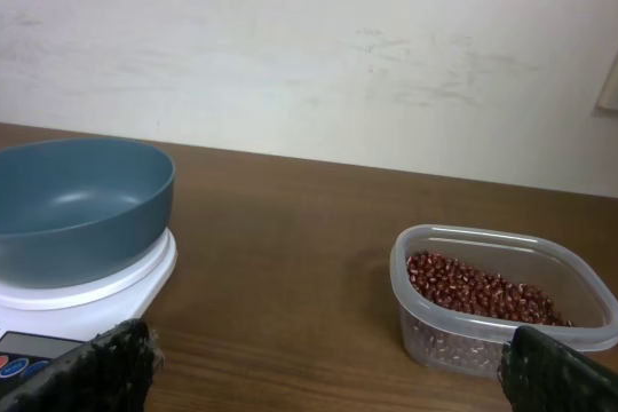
what's the side-to-side gap from the fingers to the bowl @ (70, 196)
Use centimeters. Return JSON. Positive means right. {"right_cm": -26.1}
Where along the depth axis is the bowl @ (70, 196), counting from the camera in centimeters? Return JSON. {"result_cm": 36.3}
gripper to the scale @ (32, 324): go left or go right? Return JSON. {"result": "left"}
How far is it, along the gripper's heading, from the fingertips to the scale @ (32, 324) in centimeters? Return JSON. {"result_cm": 13.4}
